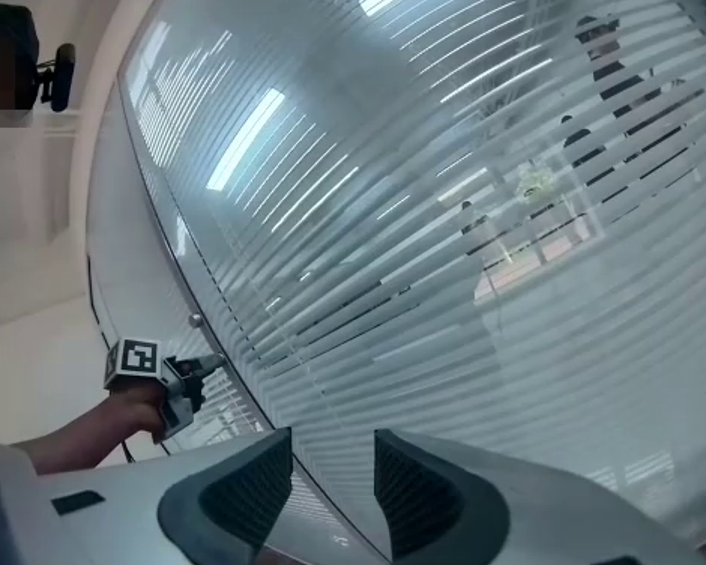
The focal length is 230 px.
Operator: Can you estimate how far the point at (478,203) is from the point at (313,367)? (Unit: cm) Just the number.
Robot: 28.2
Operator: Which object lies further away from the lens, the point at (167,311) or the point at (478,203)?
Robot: point at (167,311)
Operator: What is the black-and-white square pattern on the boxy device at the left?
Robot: It is a printed fiducial marker, similar to a QR code.
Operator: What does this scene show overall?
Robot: A wide-angle view looks toward a large, glossy pane with pale horizontal slats visible across it, along with bright strips of light and a dim view of a room with people. A pair of dark gripper fingers sits at the bottom edge. On the left, an arm reaches in with a hand holding a device that carries a black-and-white marker.
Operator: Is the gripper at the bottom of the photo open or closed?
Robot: The gripper is open, with a gap between its two fingers.
